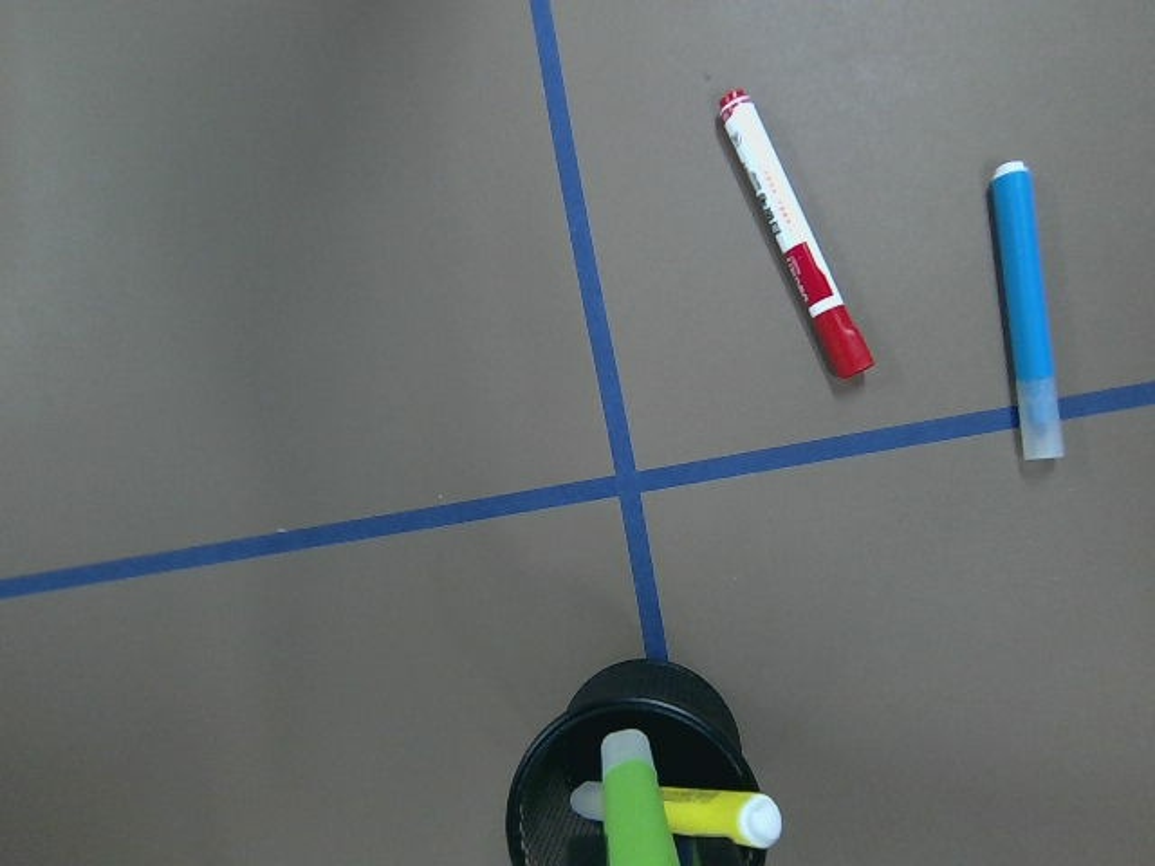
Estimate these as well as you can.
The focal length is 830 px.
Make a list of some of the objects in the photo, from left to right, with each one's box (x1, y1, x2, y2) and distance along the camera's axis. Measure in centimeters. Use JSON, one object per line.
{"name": "yellow marker", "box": [570, 781, 781, 848], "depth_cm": 27.2}
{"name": "green marker", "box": [601, 729, 679, 866], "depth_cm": 22.0}
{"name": "red and white marker", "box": [720, 90, 873, 379], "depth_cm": 38.1}
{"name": "blue marker", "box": [991, 161, 1065, 460], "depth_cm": 37.7}

